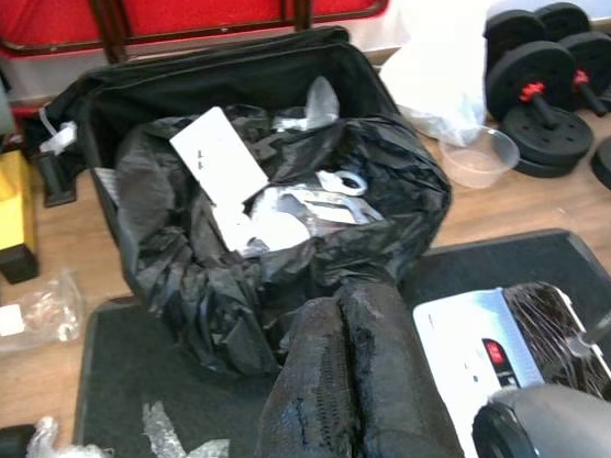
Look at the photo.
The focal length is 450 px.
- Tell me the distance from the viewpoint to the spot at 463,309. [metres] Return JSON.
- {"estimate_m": 0.767}
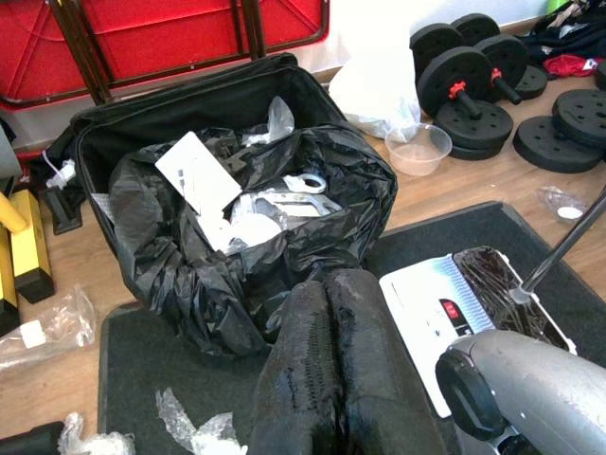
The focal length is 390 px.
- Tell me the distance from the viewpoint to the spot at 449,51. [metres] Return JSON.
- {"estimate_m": 1.027}
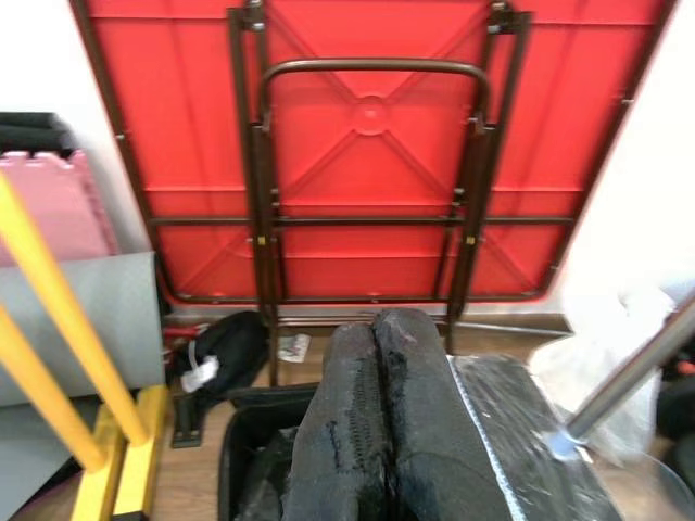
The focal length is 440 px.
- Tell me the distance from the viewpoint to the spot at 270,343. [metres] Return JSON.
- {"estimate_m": 0.945}
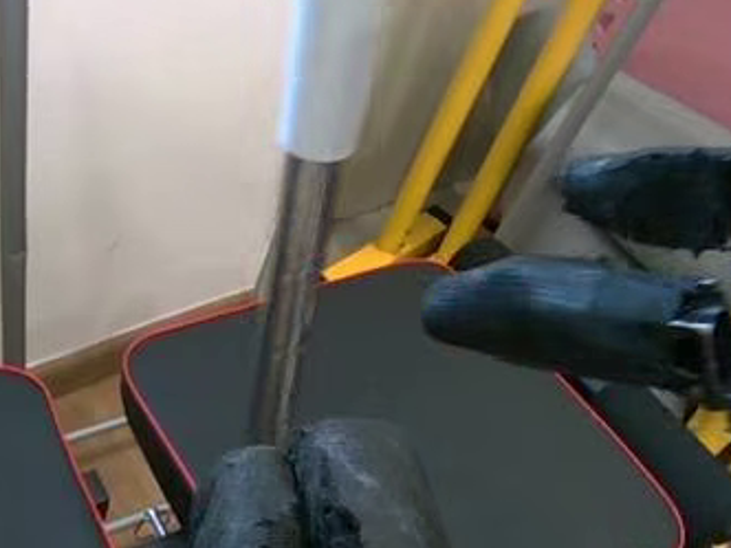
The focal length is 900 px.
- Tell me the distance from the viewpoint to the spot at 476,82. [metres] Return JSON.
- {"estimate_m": 1.187}
